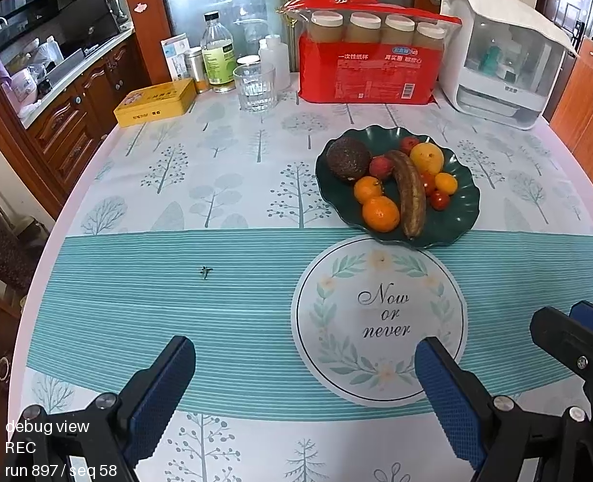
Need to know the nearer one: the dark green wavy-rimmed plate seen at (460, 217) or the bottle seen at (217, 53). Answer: The dark green wavy-rimmed plate.
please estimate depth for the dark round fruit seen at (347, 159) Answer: 0.372 m.
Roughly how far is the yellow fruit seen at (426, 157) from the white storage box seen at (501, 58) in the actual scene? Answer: 0.365 m.
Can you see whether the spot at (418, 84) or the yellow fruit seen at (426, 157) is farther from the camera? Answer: The spot at (418, 84).
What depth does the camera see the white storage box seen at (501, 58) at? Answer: 0.424 m.
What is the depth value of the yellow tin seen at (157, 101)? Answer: 0.545 m.
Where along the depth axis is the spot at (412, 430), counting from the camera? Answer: 0.234 m.
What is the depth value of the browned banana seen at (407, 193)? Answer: 0.350 m.
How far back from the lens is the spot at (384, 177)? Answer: 0.376 m.
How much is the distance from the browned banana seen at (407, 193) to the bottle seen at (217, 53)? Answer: 0.507 m.
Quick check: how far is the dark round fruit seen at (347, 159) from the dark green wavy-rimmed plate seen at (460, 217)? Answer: 0.173 m.
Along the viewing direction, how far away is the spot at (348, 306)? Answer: 0.317 m.
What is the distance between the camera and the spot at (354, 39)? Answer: 0.437 m.
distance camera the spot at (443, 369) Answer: 0.084 m.
